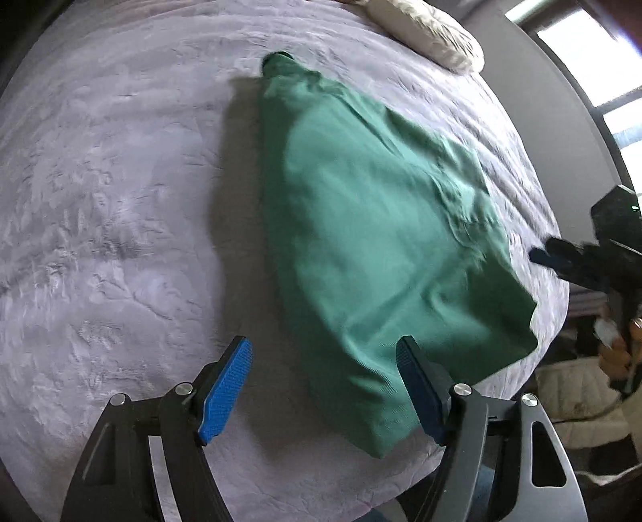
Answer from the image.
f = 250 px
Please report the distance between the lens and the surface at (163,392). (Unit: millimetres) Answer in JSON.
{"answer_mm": 138}
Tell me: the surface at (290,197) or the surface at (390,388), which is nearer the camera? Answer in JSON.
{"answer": "surface at (390,388)"}
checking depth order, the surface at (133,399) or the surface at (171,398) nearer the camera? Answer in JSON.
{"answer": "surface at (171,398)"}
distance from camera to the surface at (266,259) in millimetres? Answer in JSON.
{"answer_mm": 191}
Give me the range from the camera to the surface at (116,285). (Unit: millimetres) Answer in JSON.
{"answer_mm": 142}
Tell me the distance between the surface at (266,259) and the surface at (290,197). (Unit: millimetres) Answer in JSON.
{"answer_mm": 55}
